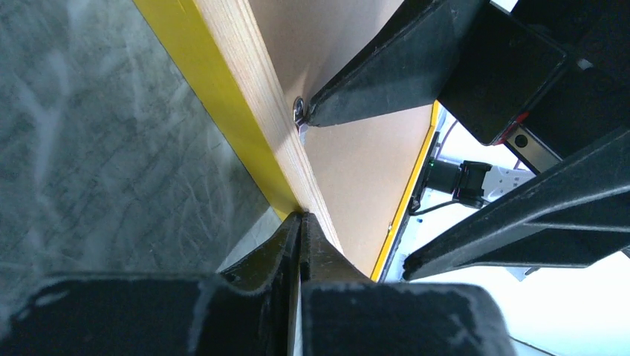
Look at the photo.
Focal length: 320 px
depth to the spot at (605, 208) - 10 cm.
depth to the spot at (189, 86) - 9 cm.
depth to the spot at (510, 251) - 11 cm.
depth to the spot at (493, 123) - 15 cm.
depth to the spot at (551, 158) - 14 cm.
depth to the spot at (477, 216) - 9 cm.
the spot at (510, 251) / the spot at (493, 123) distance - 6 cm.
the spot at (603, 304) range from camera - 181 cm.
